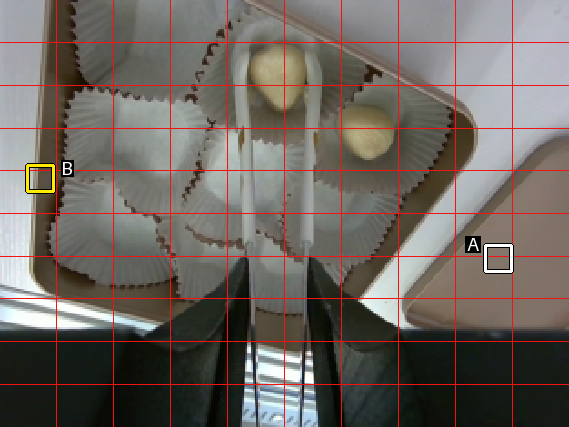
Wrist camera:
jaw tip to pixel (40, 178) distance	11.9 centimeters
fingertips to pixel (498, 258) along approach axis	7.1 centimeters
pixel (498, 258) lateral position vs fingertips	Right 17.6 centimeters
